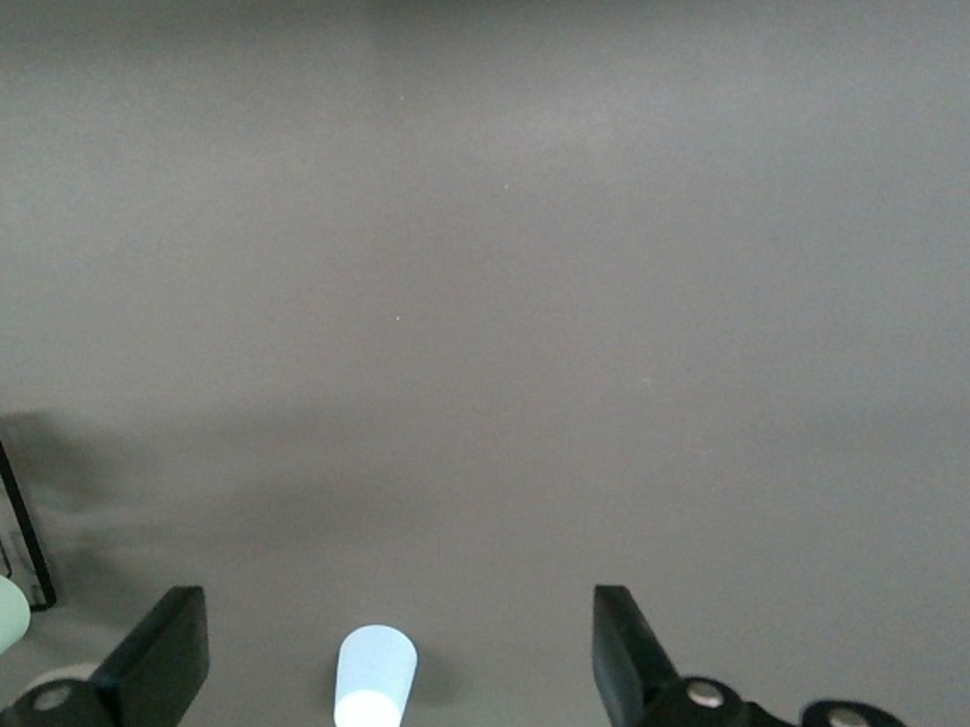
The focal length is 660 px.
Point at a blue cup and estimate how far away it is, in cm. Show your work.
Pixel: (375, 685)
Edges: (336, 683), (411, 688)
Size in pixels = √((411 − 336)² + (688 − 683)²) = 75 px
Real size ≈ 6.7 cm
Depth = focal length × real size / size in pixels = 660 × 6.7 / 75 = 59.0 cm
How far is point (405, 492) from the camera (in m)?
0.60
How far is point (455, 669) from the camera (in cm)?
64.7
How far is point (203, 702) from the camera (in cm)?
66.2
